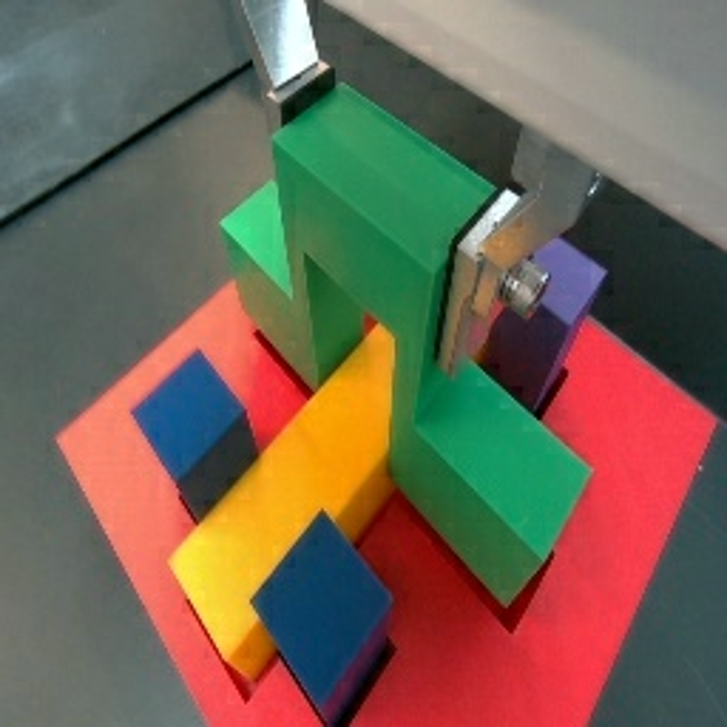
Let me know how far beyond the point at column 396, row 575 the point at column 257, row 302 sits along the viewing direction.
3.0 cm farther.
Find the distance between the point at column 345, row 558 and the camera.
Roughly 13.3 cm.
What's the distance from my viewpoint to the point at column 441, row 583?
Around 18.2 cm.
